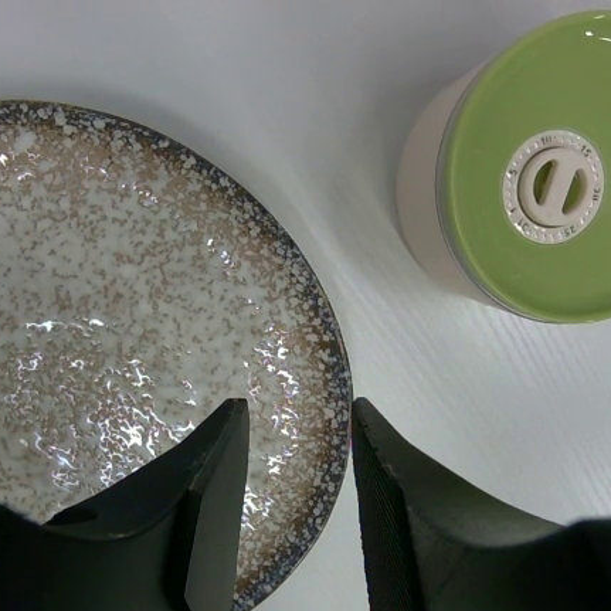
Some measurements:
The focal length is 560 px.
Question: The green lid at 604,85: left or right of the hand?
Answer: right

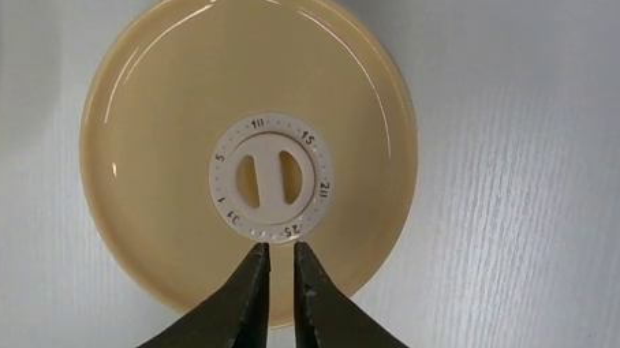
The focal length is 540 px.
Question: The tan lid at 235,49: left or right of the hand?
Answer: left

